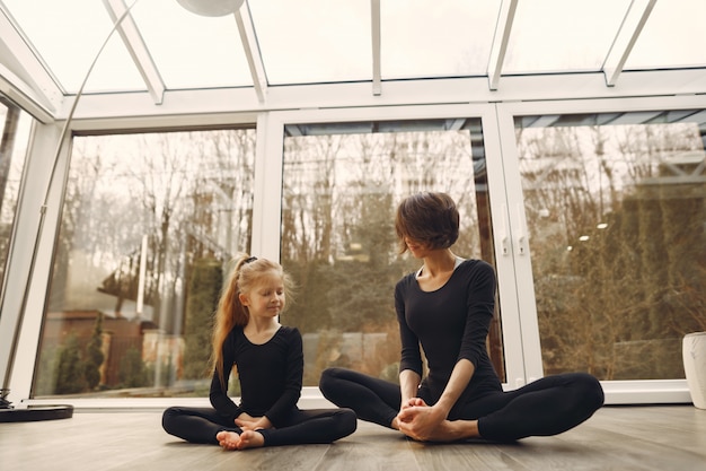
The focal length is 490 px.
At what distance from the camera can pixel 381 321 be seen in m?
3.05

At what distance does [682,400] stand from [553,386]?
6.21 feet

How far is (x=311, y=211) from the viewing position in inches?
128

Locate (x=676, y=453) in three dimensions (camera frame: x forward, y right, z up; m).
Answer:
(1.24, 0.81, -0.55)

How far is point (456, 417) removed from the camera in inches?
62.1

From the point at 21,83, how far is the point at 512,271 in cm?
328

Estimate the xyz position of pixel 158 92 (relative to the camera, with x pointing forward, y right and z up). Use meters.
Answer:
(3.40, -1.35, 0.99)

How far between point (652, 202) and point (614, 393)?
4.03 feet

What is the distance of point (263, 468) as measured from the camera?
1.17 meters

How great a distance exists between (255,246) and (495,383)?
192 centimetres

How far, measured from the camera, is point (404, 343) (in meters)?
1.81

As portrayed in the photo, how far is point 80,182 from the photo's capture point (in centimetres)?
351

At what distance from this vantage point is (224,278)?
3299 mm

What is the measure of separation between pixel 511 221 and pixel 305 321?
1435 mm

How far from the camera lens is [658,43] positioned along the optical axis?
3.18 metres

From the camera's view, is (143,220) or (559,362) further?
(143,220)

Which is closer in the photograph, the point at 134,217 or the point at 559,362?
the point at 559,362

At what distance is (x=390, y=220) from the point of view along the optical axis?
3.21 meters

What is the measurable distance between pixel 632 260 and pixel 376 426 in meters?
1.98

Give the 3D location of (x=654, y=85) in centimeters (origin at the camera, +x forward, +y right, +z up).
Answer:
(327, 201, 100)
